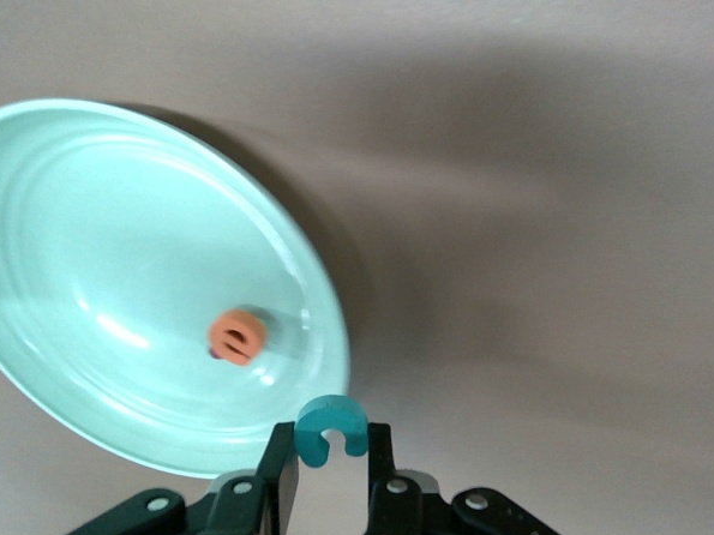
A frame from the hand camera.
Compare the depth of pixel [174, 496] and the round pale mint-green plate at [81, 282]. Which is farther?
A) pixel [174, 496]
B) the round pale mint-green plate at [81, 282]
B) the round pale mint-green plate at [81, 282]
